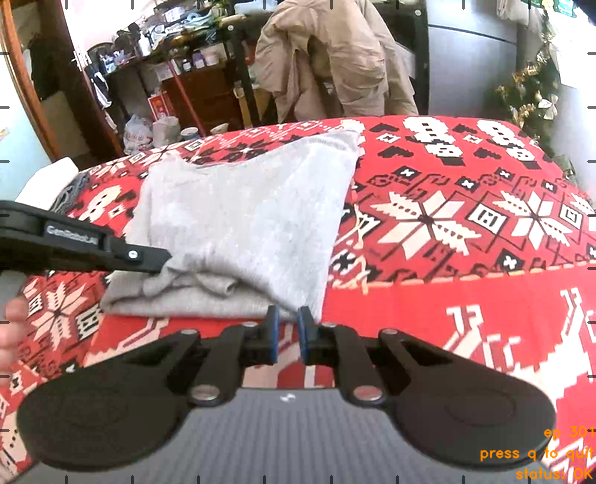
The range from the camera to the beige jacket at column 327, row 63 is 77.2 cm.
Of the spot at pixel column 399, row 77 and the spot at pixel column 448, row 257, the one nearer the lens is the spot at pixel column 448, row 257.
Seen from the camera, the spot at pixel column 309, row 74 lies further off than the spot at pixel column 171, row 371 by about 79.1 cm.
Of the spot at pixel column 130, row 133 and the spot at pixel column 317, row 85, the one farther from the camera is the spot at pixel column 130, row 133.
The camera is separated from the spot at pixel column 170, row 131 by 170.7 cm.
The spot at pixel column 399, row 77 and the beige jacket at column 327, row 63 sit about 24.4 cm from each other.
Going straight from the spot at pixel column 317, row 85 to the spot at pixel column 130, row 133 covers 170.2 cm.
